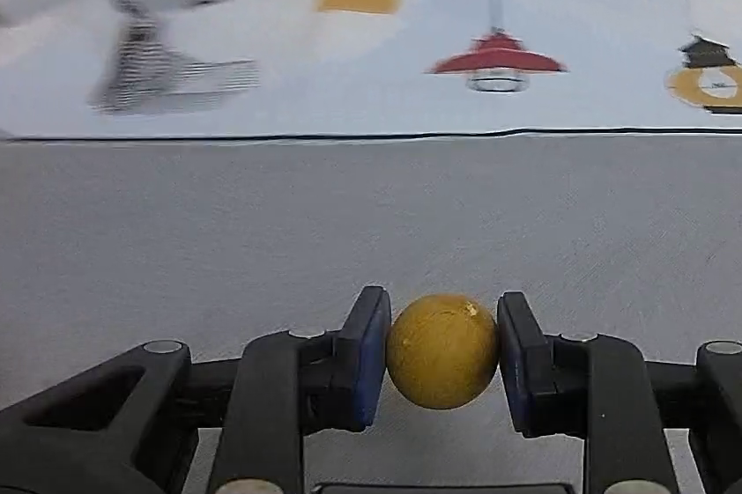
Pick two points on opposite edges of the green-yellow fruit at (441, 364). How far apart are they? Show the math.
Actual size ≈ 2.3 cm
Endpoints: (441, 294), (441, 409)
Apparent size = 409 − 294 = 115 px
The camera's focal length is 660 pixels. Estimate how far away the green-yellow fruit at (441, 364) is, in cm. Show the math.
Distance from the camera = focal length × actual size ÷ apparent size = 660 × 2.3 ÷ 115 = 13.2 cm
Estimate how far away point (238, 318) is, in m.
0.273
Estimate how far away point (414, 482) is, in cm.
21.2
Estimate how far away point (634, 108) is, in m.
0.364
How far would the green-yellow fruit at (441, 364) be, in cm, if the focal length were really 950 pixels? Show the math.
Distance from the camera = focal length × actual size ÷ apparent size = 950 × 2.3 ÷ 115 = 19.0 cm
